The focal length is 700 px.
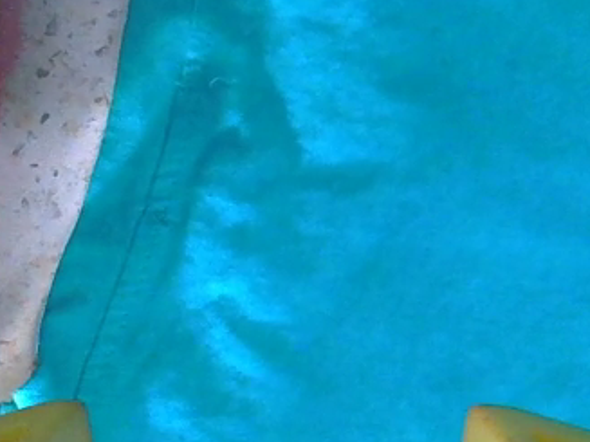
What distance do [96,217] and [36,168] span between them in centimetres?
2.0

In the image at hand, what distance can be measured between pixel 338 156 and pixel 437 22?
0.140ft

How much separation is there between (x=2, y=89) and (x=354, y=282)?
0.102 metres

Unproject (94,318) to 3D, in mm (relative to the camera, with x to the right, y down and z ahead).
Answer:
(-51, 25, 179)

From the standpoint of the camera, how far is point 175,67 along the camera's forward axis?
0.175 meters

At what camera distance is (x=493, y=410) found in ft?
0.289

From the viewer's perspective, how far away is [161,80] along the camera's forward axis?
17.5cm

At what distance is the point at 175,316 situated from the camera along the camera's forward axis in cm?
18.0

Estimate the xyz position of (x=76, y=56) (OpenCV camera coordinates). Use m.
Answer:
(-0.056, -0.042, 0.174)

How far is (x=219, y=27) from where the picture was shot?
6.87 inches

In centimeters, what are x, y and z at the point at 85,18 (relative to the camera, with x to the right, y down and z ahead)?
(-5.3, -5.1, 17.4)

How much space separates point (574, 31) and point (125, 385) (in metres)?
0.147

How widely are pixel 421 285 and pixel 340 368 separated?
1.19 inches

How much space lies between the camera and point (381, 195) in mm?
182

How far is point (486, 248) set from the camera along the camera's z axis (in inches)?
7.30

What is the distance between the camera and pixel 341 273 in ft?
0.600

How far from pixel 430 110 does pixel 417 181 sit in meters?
0.018

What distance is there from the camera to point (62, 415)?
0.085 metres
